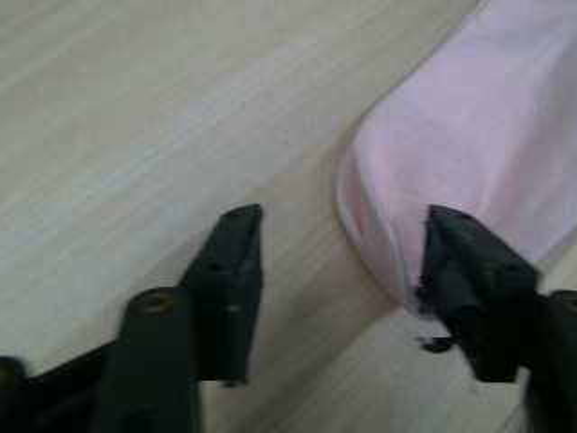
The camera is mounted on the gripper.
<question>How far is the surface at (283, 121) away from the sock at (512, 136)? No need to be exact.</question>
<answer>About 3in.</answer>
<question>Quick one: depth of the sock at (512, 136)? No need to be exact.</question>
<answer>Roughly 5in from the viewpoint.</answer>
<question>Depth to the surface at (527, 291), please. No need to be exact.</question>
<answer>Roughly 3in.</answer>
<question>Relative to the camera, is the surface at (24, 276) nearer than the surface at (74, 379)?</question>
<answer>No</answer>
